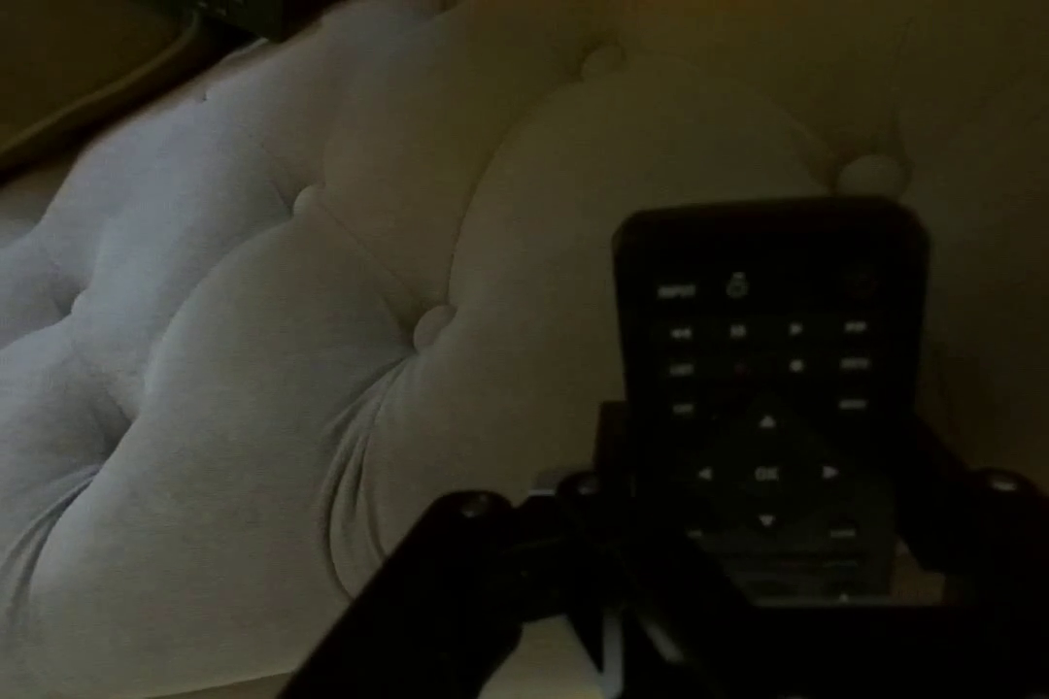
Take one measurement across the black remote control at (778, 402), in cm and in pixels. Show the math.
True span ≈ 5.6 cm
Opposite edges: (629, 411), (913, 394)
Span in pixels = √((913 − 629)² + (411 − 394)²) = 285 px
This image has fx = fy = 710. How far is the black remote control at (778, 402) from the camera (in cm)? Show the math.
Distance from the camera = focal length × true span ÷ span in pixels = 710 × 5.6 ÷ 285 = 14.0 cm
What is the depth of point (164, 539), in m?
0.243
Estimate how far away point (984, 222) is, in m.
0.187
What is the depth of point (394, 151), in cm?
31.2
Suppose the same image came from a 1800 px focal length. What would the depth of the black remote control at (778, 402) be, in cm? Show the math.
Distance from the camera = focal length × true span ÷ span in pixels = 1800 × 5.6 ÷ 285 = 35.4 cm
